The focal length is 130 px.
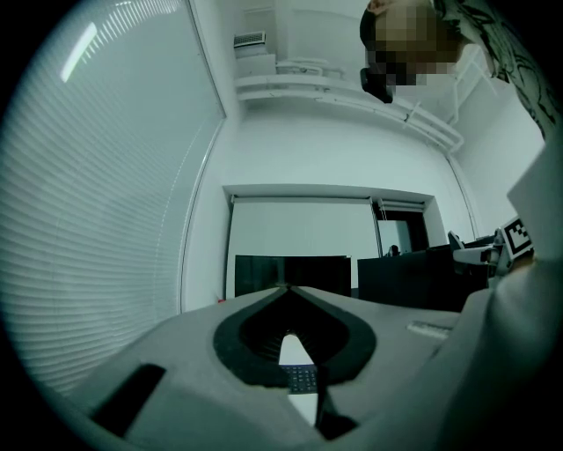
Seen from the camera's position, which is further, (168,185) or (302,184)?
(302,184)

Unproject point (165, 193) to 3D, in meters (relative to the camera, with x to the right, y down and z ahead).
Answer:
(-0.553, -0.146, 0.497)

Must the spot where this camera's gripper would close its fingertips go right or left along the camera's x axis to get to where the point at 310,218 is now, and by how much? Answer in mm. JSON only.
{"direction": "right", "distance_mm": 209}

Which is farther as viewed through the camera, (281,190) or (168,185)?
(281,190)

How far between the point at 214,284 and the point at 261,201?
29.71 inches

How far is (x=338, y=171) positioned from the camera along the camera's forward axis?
3.352ft

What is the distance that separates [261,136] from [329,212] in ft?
3.253

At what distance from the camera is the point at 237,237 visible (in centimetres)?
102.8

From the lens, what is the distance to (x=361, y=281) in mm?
535

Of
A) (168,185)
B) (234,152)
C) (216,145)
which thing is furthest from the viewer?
(234,152)

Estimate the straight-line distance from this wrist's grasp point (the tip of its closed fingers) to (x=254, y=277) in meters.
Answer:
0.589

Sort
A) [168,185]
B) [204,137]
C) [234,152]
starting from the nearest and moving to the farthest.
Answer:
1. [168,185]
2. [204,137]
3. [234,152]

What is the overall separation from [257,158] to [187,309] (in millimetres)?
1188

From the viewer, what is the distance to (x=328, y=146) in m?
1.115

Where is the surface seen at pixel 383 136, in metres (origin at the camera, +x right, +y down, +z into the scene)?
(1.212, -1.076, 1.212)

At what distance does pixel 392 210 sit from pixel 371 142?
0.769 m

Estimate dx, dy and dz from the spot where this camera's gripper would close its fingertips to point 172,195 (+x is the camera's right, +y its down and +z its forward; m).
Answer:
(-0.558, -0.200, 0.432)

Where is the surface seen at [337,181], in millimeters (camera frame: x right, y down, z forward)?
(428, -338, 987)

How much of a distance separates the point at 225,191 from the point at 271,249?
623 millimetres

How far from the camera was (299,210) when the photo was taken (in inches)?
42.74

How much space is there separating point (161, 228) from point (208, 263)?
16.83 inches

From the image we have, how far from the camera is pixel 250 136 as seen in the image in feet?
3.849

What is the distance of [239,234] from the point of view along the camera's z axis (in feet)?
3.393

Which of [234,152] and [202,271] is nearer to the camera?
[202,271]

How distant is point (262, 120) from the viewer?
1.268 m

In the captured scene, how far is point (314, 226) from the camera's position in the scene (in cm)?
104.5

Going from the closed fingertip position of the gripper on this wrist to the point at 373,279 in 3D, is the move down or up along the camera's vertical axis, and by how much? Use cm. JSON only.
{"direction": "down", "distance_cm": 19.2}
